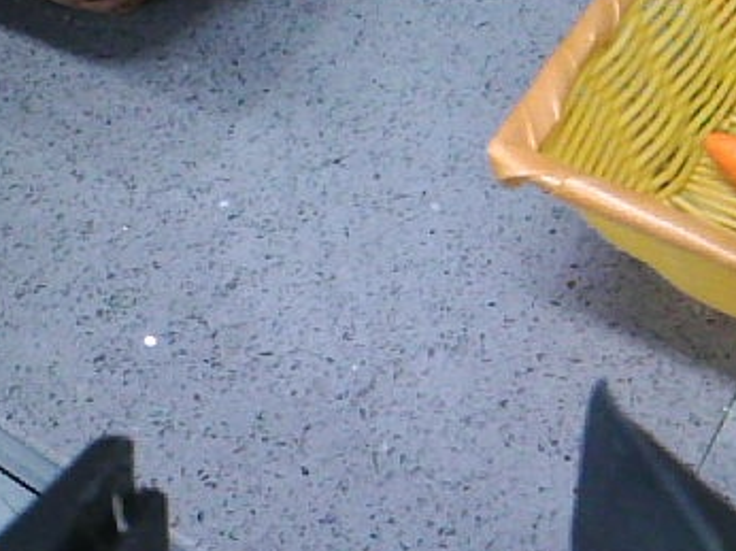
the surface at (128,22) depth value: 46 cm
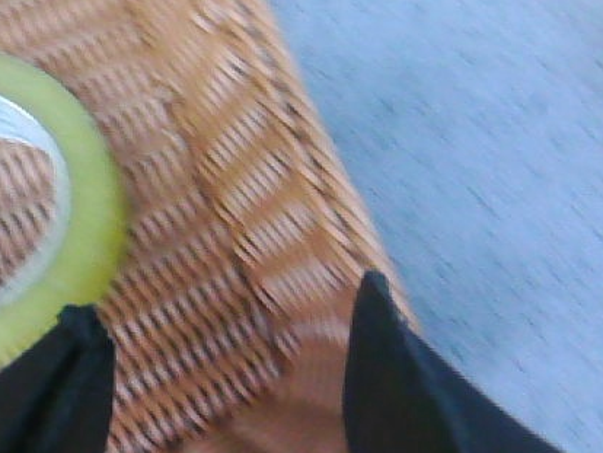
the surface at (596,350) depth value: 30 cm
